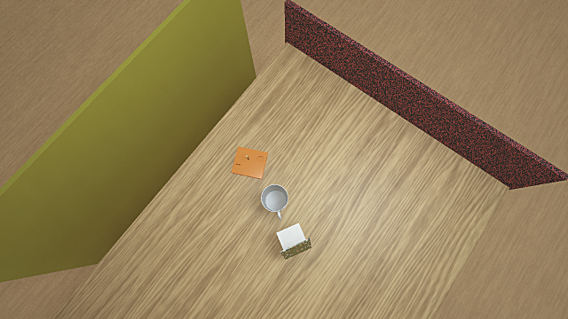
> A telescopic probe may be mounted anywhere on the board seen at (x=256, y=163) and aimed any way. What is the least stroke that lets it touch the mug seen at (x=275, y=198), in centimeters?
6
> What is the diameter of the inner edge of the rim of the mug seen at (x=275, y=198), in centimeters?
10
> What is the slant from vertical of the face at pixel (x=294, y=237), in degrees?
90
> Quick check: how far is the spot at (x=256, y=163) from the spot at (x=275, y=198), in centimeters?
17
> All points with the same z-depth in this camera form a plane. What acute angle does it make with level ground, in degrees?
13
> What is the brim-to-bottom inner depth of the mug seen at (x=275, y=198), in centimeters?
12
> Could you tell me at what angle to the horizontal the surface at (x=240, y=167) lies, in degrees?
3
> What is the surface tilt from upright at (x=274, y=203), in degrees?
90
